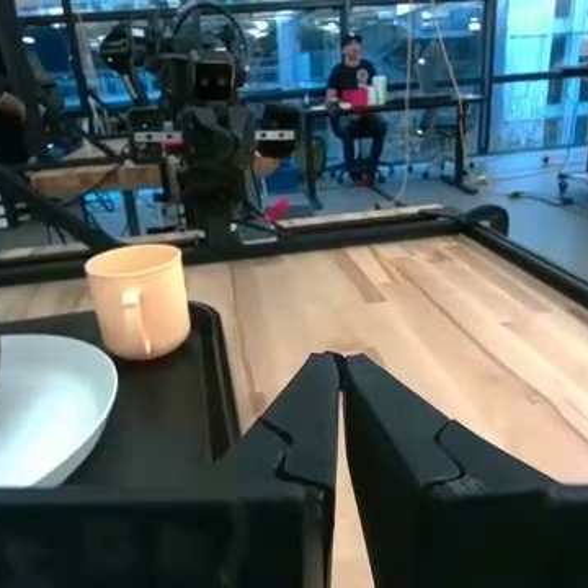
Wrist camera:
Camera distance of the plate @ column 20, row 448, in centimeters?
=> 37.8 centimeters
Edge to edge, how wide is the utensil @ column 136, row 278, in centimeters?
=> 7.9 centimeters
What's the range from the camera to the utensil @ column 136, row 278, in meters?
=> 0.445 meters
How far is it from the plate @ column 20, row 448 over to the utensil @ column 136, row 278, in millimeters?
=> 154 millimeters
